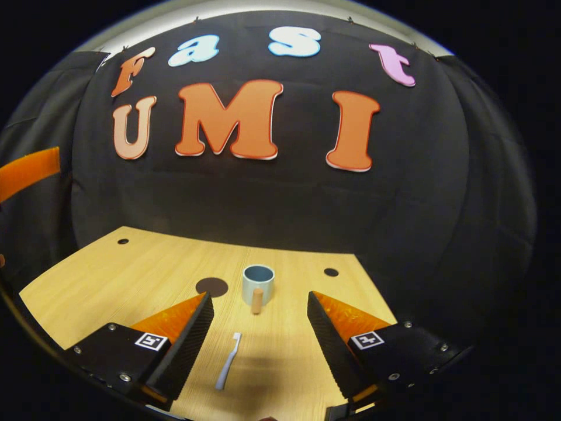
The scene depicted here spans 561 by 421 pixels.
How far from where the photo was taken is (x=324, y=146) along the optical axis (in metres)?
0.56

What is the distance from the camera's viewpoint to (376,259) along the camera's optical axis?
2.263 ft

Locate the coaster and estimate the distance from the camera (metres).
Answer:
(211, 286), 0.454 metres

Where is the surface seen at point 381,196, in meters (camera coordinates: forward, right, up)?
(0.618, 0.374, 0.061)

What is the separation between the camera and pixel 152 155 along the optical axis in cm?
56.9

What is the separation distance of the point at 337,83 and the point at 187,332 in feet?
2.35

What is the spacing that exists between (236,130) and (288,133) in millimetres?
165

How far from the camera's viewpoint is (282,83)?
1.539 feet

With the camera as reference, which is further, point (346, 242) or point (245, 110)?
point (346, 242)

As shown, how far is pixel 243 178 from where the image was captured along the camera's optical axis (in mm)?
609

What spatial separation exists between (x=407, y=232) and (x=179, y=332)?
81.8 centimetres

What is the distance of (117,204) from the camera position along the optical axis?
0.66m

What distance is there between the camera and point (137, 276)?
41.4 centimetres

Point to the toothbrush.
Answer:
(229,361)

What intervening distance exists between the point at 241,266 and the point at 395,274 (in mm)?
667

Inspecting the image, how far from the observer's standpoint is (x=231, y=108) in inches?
19.74

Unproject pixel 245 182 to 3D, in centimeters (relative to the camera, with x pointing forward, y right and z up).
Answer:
(61.5, -11.4, 10.6)

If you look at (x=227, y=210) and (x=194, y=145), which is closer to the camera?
(x=194, y=145)

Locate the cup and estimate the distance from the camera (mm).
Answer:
(258,282), 385 mm

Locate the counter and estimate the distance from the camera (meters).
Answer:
(116, 281), 0.355 meters

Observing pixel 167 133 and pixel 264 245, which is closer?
pixel 167 133
